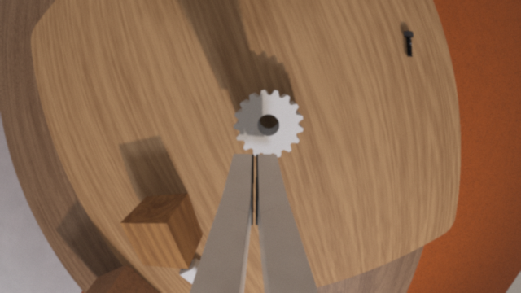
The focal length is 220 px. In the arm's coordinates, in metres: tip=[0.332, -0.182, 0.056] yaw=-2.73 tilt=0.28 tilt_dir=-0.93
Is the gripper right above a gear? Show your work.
Gear: at (268, 137)
Where the gripper would land: (259, 145)
Gap right in the picture ~ 0.006 m
Gap up in the picture ~ 0.012 m
Picture right, in the arm's axes = (cos(yaw), sin(yaw)) = (cos(-2.73), sin(-2.73)) = (-0.916, -0.400)
Picture up, in the arm's axes = (-sin(yaw), cos(yaw)) = (0.400, -0.916)
Move = gap right * picture right + gap up * picture up = 0.006 * (-0.916, -0.400) + 0.012 * (0.400, -0.916) = (-0.001, -0.013) m
Target = tip + move = (0.332, -0.182) + (-0.001, -0.013) = (0.331, -0.195) m
Length of the move = sqrt((-0.001)**2 + (-0.013)**2) = 0.013 m
Lined up (within 0.02 m)? 0.013 < 0.02, so yes
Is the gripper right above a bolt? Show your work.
Bolt: at (409, 42)
Where the gripper would land: (259, 145)
Gap right in the picture ~ 0.113 m
Gap up in the picture ~ 0.086 m
Picture right, in the arm's axes = (cos(yaw), sin(yaw)) = (cos(-2.73), sin(-2.73)) = (-0.916, -0.400)
Picture up, in the arm's axes = (-sin(yaw), cos(yaw)) = (0.400, -0.916)
Move = gap right * picture right + gap up * picture up = 0.113 * (-0.916, -0.400) + 0.086 * (0.400, -0.916) = (-0.069, -0.124) m
Target = tip + move = (0.332, -0.182) + (-0.069, -0.124) = (0.263, -0.306) m
Length of the move = sqrt((-0.069)**2 + (-0.124)**2) = 0.142 m
Lined up (within 0.02 m)? 0.142 >= 0.02, so no
